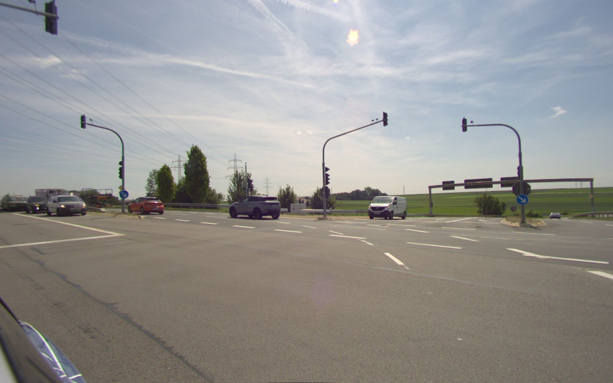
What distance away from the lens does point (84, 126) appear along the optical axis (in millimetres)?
21275

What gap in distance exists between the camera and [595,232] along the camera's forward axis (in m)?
15.1

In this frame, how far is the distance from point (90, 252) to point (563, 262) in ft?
37.2

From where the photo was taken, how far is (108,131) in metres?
22.1

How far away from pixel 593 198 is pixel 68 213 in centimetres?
5793

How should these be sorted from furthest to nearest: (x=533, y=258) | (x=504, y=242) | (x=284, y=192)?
(x=284, y=192) → (x=504, y=242) → (x=533, y=258)

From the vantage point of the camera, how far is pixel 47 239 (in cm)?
1168

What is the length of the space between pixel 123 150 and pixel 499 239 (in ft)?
76.3

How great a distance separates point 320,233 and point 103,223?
43.8 feet

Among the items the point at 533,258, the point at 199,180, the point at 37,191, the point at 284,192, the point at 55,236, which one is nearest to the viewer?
the point at 533,258

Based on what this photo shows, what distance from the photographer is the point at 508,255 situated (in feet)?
25.4

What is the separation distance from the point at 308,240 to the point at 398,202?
1808cm

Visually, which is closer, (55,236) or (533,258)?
(533,258)

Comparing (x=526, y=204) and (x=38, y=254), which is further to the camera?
(x=526, y=204)

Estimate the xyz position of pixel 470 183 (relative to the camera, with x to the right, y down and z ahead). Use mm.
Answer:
(32544, -1405, 61452)

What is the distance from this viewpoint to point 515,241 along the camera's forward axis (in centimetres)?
1074

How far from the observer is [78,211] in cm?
2376

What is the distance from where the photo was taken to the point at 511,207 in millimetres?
34638

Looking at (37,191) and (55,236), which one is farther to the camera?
(37,191)

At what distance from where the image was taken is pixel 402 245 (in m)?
9.43

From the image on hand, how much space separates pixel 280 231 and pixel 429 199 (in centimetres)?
5777

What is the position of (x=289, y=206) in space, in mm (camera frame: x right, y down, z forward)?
(-833, 1046, 21194)

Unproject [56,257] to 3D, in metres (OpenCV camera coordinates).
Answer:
(-6.19, 1.64, 8.05)
